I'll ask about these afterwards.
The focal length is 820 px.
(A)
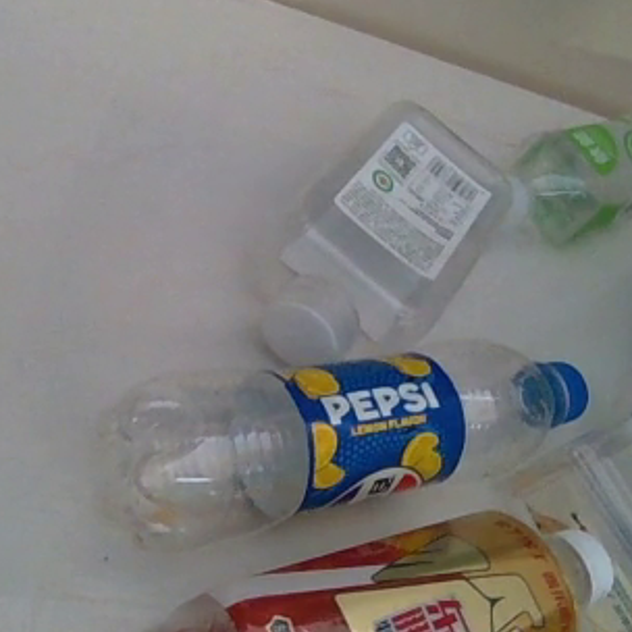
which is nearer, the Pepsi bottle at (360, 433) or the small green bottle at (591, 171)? the Pepsi bottle
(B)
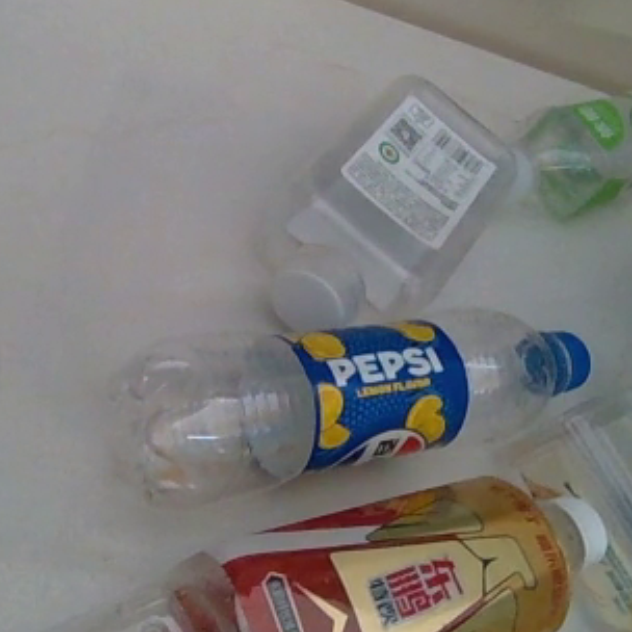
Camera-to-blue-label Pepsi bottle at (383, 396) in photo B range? around 31.9 cm
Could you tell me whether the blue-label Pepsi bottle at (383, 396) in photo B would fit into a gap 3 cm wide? no
